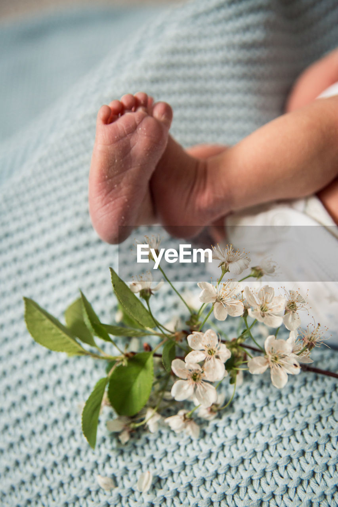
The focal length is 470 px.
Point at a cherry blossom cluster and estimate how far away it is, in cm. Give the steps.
Position in the image: (220, 352)
Edges: (122, 442), (283, 288)
Span in the image = √((283 − 122)² + (442 − 288)²) = 223 px
True span ≈ 10.2 cm
Depth = focal length × true span / span in the image = 470 × 10.2 / 223 = 21.5 cm
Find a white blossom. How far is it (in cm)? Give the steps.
Position in the image: (275, 361)
Edges: (256, 356), (298, 372)
Span in the image = √((298 − 256)² + (372 − 356)²) = 45 px
True span ≈ 2.1 cm
Depth = focal length × true span / span in the image = 470 × 2.1 / 45 = 21.9 cm
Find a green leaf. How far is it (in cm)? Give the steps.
Position in the image: (93, 412)
Edges: (88, 443), (100, 378)
Span in the image = √((100 − 88)² + (443 − 378)²) = 66 px
True span ≈ 3.4 cm
Depth = focal length × true span / span in the image = 470 × 3.4 / 66 = 24.2 cm
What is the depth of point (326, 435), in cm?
26.0
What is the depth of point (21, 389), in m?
0.32
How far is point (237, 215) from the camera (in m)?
0.32
